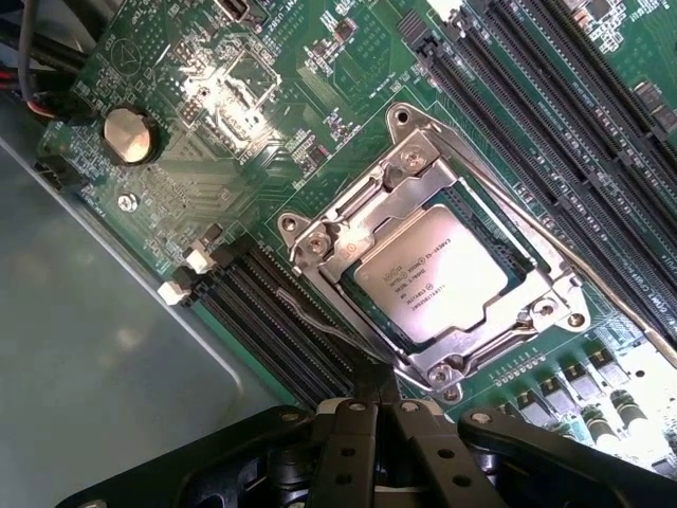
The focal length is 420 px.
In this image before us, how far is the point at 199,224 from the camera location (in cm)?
16.7

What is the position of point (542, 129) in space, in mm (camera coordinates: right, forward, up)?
(63, 127, 40)

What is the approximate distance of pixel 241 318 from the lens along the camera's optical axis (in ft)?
0.57

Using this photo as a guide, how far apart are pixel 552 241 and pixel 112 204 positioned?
0.542 feet

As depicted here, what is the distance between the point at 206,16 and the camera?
0.14 metres

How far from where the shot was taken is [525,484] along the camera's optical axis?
91mm

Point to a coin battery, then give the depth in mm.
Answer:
(130,134), 155 mm

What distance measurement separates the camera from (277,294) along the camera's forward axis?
0.17 metres

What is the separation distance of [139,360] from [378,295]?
0.341 ft

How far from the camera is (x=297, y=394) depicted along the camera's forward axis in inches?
7.14

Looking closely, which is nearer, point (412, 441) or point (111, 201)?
point (412, 441)

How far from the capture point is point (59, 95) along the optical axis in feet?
0.49

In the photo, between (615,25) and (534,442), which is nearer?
(534,442)

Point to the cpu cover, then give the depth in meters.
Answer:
(366, 217), 0.144 meters

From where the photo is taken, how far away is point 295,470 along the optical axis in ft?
0.32

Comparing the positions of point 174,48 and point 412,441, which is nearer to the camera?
point 412,441

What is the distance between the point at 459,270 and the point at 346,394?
0.07 m

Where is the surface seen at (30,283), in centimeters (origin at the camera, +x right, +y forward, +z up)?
(-13.2, 17.6, -1.0)

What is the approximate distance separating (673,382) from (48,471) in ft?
0.93
